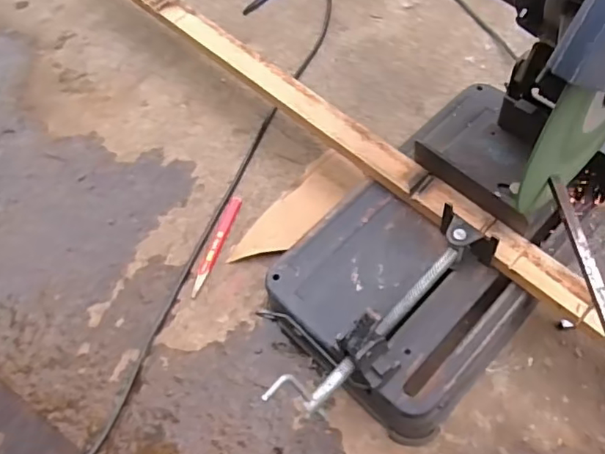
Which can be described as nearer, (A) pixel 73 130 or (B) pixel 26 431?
(B) pixel 26 431

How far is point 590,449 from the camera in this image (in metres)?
0.609

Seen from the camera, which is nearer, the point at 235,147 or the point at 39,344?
the point at 39,344

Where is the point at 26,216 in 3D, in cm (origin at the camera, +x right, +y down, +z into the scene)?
(-38.4, -1.6, 86.7)

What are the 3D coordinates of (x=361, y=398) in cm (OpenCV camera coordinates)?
(6.8, 18.9, 62.8)

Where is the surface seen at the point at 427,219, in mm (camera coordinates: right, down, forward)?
(155, -9, 678)

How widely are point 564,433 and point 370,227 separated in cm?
32.5

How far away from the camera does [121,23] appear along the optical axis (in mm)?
1035

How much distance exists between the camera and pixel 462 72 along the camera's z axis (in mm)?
908

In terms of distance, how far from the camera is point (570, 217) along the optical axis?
1.451 ft

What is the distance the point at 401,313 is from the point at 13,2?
3.082 ft

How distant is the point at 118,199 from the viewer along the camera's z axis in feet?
2.817

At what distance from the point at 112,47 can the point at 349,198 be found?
1.799 feet

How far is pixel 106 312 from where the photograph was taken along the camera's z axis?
0.771 meters

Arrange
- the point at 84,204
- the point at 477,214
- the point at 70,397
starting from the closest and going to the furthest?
the point at 477,214 < the point at 70,397 < the point at 84,204

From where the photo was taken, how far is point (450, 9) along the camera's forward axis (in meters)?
0.983

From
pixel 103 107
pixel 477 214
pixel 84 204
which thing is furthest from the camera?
pixel 103 107

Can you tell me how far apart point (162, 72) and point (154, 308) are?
42.2 centimetres

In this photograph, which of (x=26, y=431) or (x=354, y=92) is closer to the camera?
(x=26, y=431)

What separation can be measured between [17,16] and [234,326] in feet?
2.400

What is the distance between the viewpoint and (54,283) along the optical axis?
2.623ft

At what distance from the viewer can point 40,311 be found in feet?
2.567

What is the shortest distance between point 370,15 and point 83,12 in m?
0.513
